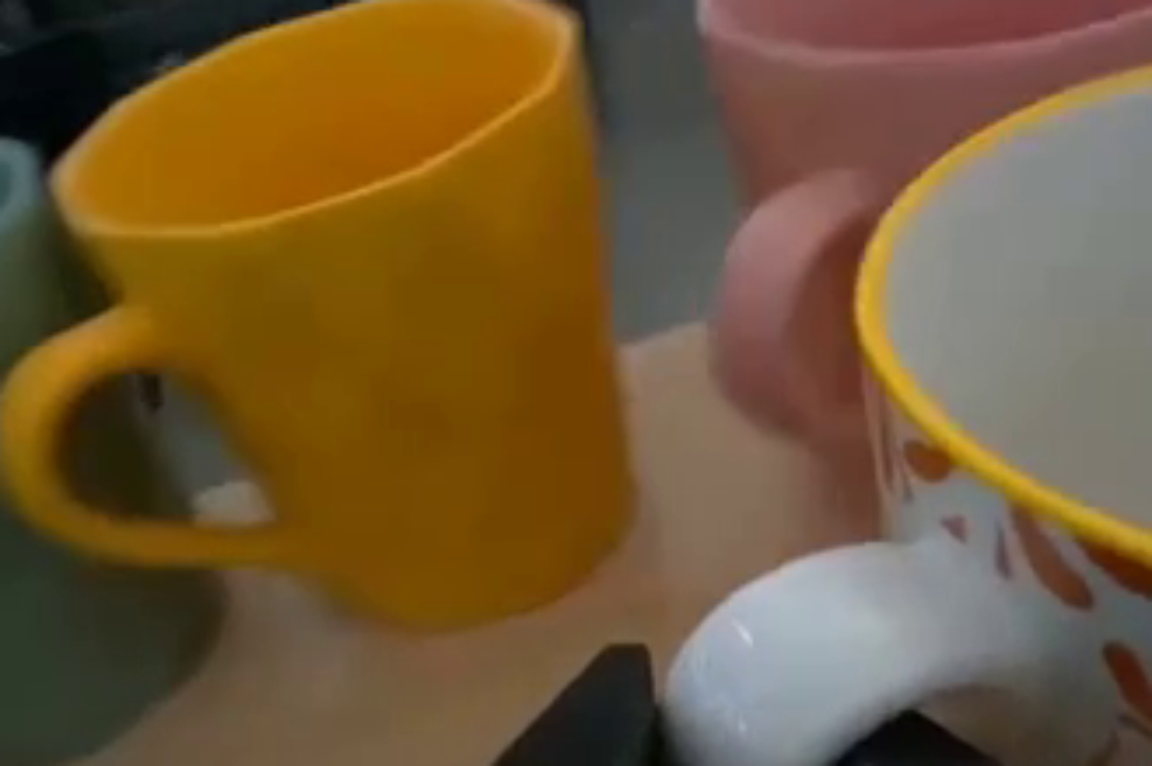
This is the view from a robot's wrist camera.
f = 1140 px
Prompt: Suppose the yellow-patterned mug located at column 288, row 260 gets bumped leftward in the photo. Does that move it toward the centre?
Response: no

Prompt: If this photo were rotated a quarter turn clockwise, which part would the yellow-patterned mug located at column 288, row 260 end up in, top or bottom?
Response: top

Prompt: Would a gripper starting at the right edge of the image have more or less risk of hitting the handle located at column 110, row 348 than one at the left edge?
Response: less

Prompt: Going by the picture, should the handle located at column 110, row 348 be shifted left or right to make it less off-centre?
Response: right

